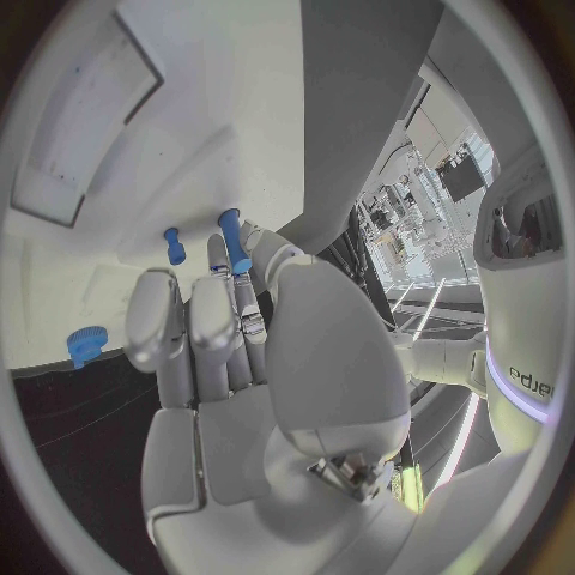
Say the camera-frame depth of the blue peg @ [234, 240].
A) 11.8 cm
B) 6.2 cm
A
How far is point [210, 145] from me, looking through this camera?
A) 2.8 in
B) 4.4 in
A
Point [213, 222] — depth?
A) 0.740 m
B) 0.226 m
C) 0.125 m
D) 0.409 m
C
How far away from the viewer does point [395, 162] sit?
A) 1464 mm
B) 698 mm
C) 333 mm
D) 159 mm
A
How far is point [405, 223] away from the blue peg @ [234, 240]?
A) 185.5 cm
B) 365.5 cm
B
